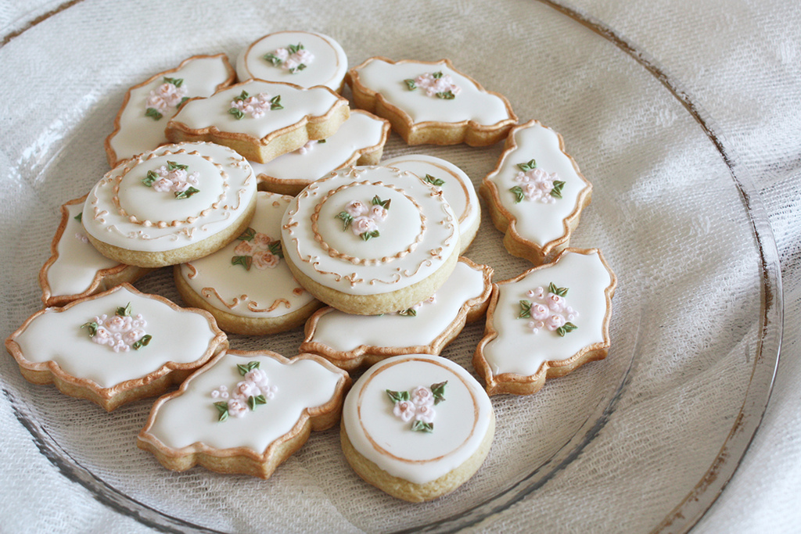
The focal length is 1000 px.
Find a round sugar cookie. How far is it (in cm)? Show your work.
Location: (371, 238)
Endpoints: (281, 237), (457, 241)
Apparent size = √((457 - 281)² + (241 - 237)²) = 176 px
Actual size ≈ 6.0 cm
Depth = focal length · actual size / apparent size = 1000 · 6.0 / 176 = 34.1 cm
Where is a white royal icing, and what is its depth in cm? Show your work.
Location: (103, 358)
Endpoints: (17, 342), (215, 335)
Apparent size = √((215 - 17)² + (342 - 335)²) = 198 px
Actual size ≈ 6.7 cm
Depth = focal length · actual size / apparent size = 1000 · 6.7 / 198 = 33.8 cm
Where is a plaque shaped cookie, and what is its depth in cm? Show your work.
Location: (114, 345)
Endpoints: (10, 353), (225, 339)
Apparent size = √((225 - 10)² + (353 - 339)²) = 215 px
Actual size ≈ 7.2 cm
Depth = focal length · actual size / apparent size = 1000 · 7.2 / 215 = 33.5 cm
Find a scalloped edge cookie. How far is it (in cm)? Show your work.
Location: (124, 386)
Endpoints: (17, 360), (227, 345)
Apparent size = √((227 - 17)² + (360 - 345)²) = 211 px
Actual size ≈ 7.0 cm
Depth = focal length · actual size / apparent size = 1000 · 7.0 / 211 = 33.2 cm
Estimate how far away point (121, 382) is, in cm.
33.0
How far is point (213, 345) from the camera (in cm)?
33.9
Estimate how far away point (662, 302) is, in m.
0.37
